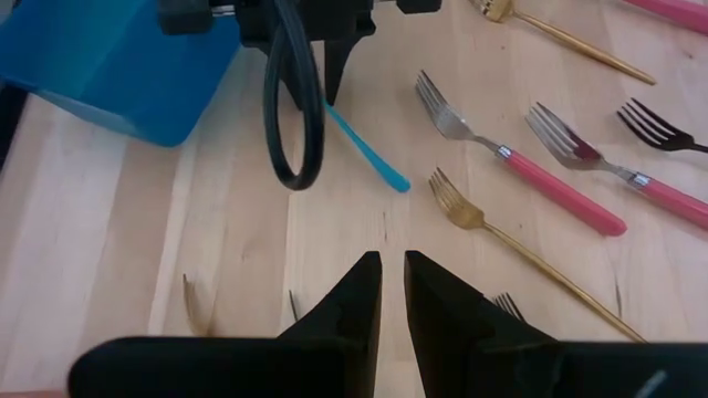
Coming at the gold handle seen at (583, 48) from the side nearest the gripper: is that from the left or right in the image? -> left
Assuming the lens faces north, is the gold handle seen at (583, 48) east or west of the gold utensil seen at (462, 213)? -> east
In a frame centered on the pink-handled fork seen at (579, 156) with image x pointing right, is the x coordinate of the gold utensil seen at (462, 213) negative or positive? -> negative
